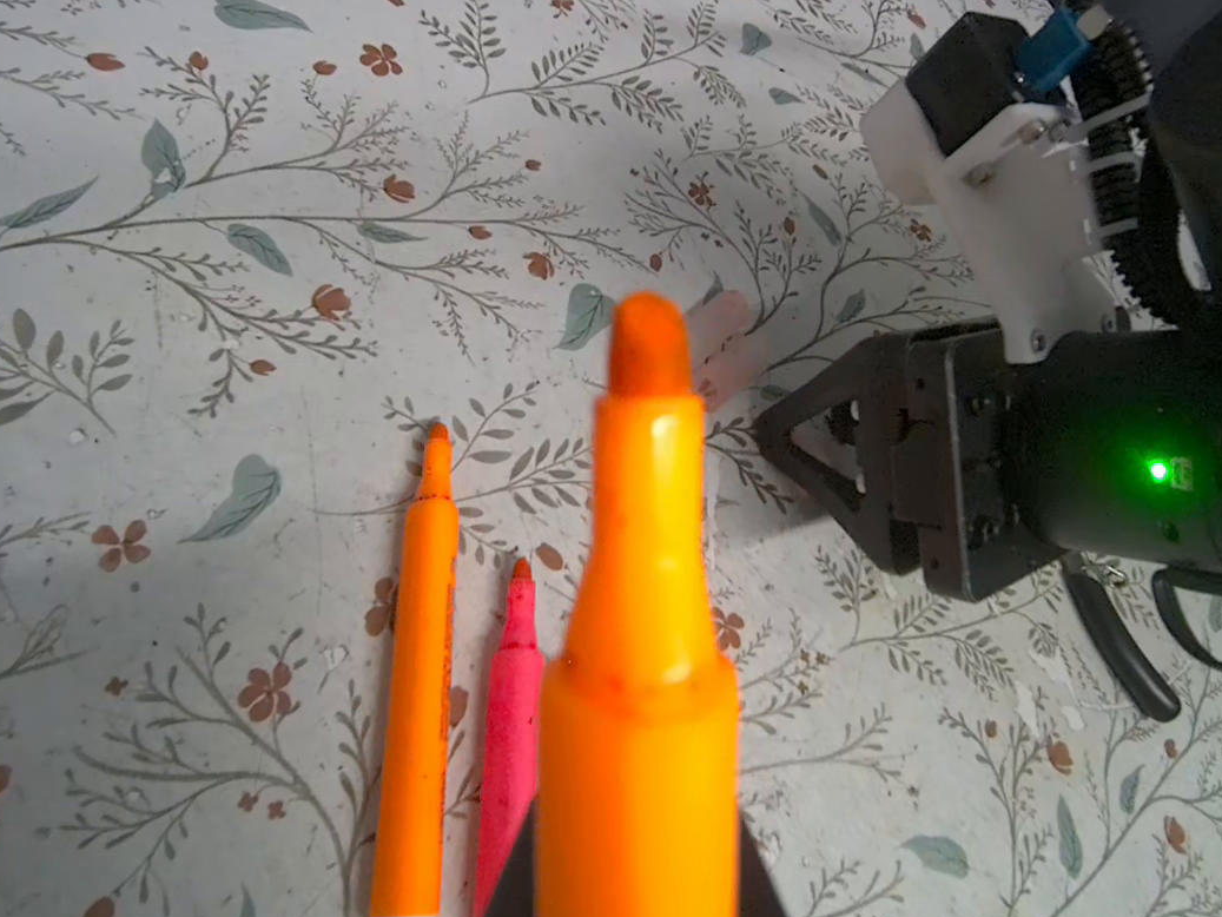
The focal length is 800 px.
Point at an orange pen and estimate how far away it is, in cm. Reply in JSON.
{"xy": [639, 648], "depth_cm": 5.8}
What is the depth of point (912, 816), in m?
0.26
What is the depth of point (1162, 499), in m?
0.19
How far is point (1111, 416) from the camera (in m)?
0.20
